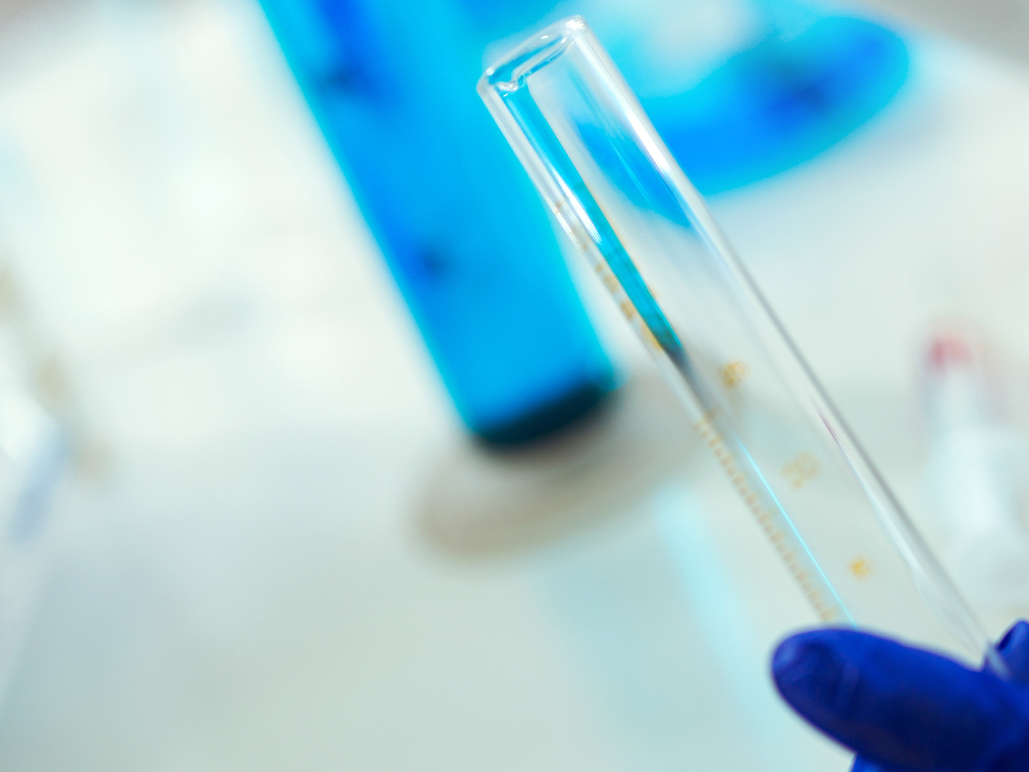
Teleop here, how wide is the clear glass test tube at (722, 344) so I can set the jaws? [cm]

1.9 centimeters

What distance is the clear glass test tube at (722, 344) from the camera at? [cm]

33.6 centimeters

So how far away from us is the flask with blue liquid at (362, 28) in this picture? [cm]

45.0 centimeters

